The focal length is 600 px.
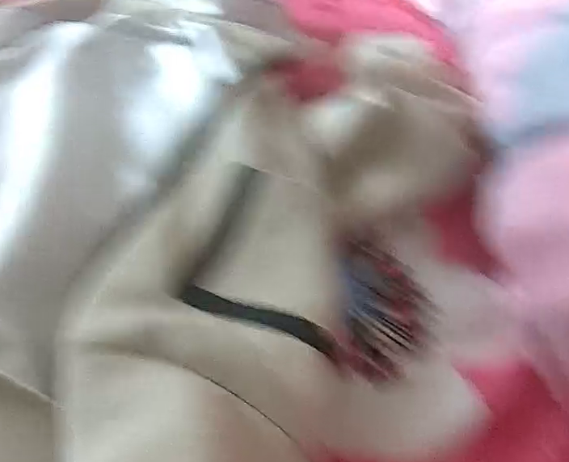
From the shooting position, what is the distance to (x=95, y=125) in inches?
16.32

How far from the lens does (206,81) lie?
453 millimetres

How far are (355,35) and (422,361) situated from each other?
497 millimetres

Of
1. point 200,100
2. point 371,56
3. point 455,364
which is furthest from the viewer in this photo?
point 371,56

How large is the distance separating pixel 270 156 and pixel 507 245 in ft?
0.522

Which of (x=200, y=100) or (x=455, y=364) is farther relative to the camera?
(x=200, y=100)

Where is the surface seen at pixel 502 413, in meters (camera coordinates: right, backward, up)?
(0.119, -0.298, -0.094)

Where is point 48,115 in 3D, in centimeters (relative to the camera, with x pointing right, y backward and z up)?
(-17.5, -42.6, 9.3)

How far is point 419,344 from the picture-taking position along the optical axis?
32.9 centimetres

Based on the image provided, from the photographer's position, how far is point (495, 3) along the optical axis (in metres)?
0.534

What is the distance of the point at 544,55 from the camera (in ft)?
1.354

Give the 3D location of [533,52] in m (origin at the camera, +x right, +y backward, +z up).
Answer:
(0.192, -0.428, 0.145)

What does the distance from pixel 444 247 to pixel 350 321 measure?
0.114 meters

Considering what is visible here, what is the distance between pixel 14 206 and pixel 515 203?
30.9cm

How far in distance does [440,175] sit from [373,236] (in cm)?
9.1

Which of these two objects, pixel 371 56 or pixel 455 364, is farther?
pixel 371 56

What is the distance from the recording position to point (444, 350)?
32.8cm

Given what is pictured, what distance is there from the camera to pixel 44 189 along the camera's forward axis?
1.160ft

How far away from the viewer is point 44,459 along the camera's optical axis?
21.7 cm

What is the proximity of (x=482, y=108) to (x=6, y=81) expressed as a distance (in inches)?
16.25

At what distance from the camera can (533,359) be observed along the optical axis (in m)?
0.332

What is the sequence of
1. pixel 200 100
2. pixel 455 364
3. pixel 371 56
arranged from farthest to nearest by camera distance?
pixel 371 56 > pixel 200 100 > pixel 455 364
